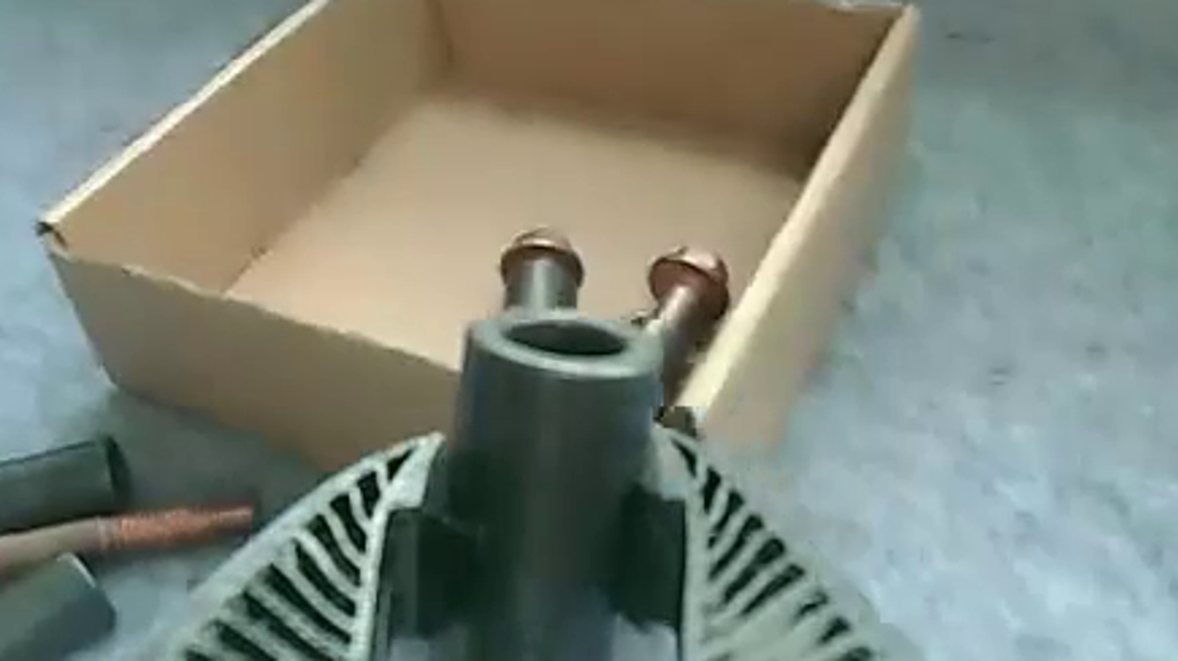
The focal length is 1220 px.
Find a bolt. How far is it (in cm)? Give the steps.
Location: (537, 266)
Opposite edges: (499, 268), (583, 268)
Size in the image = 583 - 499 = 84 px
Physical size: about 2.0 cm
Distance = focal length * physical size / size in the image = 1220 * 2.0 / 84 = 29.0 cm
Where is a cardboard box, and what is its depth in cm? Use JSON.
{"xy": [280, 261], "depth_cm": 32.4}
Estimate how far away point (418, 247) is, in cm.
32.5
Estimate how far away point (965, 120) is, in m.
0.360
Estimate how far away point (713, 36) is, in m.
0.338
